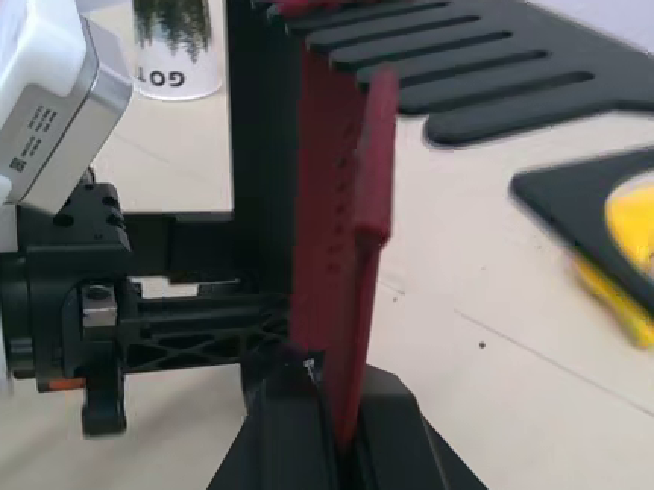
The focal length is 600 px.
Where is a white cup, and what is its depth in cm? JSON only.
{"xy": [176, 67], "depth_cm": 49.5}
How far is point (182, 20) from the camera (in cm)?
47.7
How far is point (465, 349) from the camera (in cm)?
29.1
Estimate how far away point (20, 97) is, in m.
0.117
